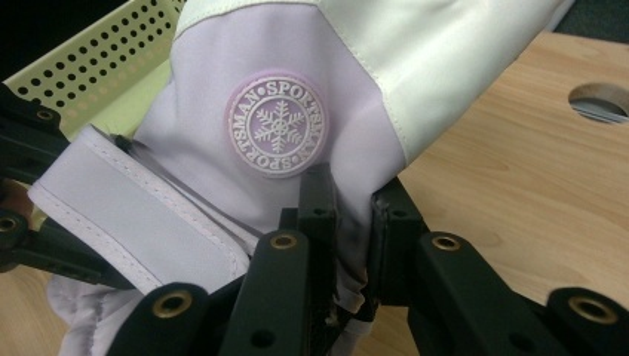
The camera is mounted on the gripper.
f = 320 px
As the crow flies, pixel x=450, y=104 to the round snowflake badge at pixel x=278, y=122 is 0.05 m.
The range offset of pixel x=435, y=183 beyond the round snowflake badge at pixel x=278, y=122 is 0.17 m.
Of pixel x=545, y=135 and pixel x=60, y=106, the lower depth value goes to pixel x=545, y=135.
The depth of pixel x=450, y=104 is 0.08 m.
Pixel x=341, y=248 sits 0.10 m from the camera.
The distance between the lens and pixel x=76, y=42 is 0.36 m.
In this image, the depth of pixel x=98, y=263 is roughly 0.11 m.
